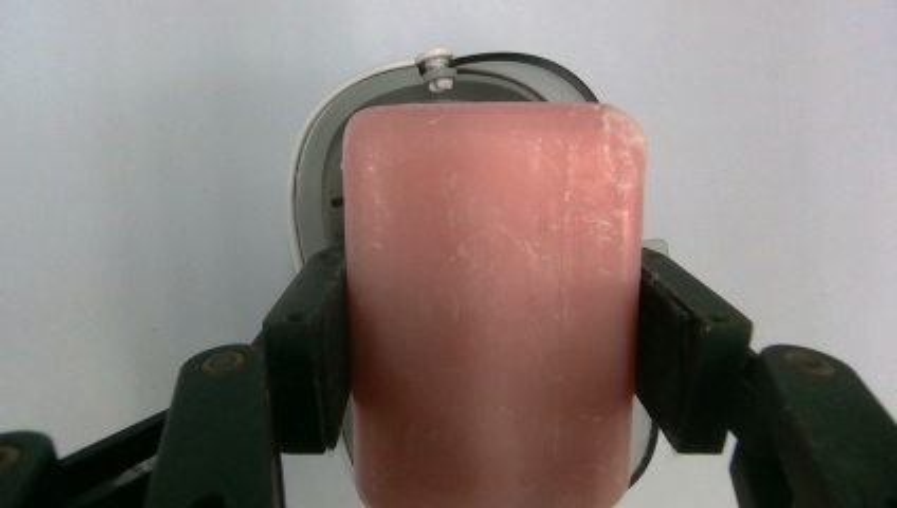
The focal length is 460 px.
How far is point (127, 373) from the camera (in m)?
0.16
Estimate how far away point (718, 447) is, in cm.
7.2
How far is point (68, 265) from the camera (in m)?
0.15
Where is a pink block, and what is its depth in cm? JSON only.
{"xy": [493, 187], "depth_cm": 7.5}
